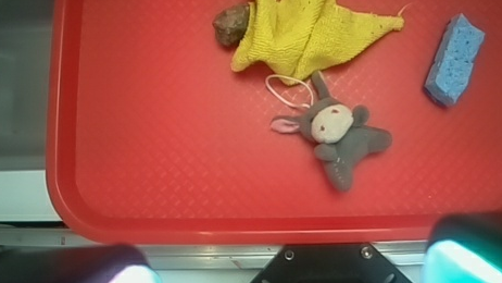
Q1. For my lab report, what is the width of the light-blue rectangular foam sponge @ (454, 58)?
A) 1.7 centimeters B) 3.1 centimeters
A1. B)

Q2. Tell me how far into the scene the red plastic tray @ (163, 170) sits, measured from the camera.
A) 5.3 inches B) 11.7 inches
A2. B)

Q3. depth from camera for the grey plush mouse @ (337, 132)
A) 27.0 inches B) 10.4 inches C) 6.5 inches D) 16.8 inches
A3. B)

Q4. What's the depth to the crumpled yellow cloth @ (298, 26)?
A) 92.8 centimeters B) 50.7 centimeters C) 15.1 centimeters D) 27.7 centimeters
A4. D)

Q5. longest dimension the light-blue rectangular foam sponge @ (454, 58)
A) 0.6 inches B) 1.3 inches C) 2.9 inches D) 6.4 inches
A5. C)

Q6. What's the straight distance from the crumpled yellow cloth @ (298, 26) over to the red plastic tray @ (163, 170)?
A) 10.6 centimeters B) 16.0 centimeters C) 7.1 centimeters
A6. B)

